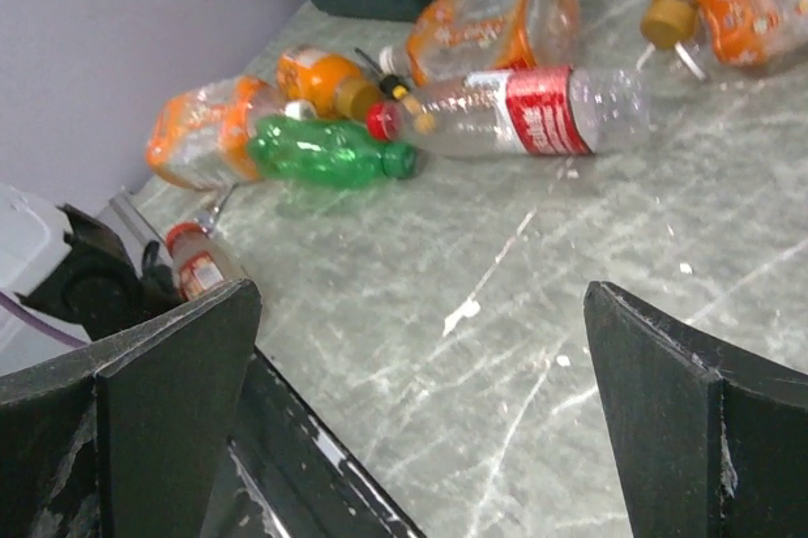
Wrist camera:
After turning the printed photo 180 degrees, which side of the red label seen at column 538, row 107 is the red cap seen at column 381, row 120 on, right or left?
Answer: right
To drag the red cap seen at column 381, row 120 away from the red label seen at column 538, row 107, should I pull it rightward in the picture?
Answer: no
